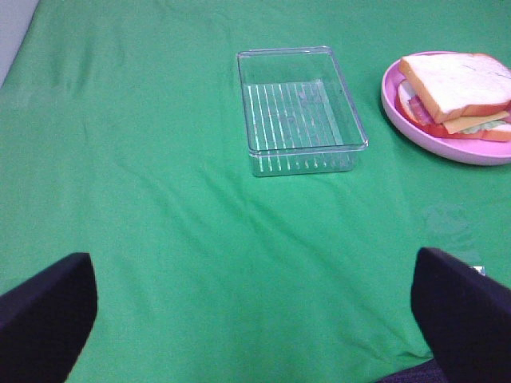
**Question:** Please report the distance between the fingertips and the plate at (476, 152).
Options: 72.7cm | 42.4cm | 124.7cm | 213.8cm
**Answer:** 42.4cm

**Question:** fingertips to the crust at (471, 109), forward component along the tool axis only?
Options: 67.8cm | 126.4cm | 36.4cm | 235.6cm
**Answer:** 36.4cm

**Question:** Give me the side offset to the crust at (471, 109), measured from the fingertips.
Options: 26.4cm to the right | 26.4cm to the left
**Answer:** 26.4cm to the right

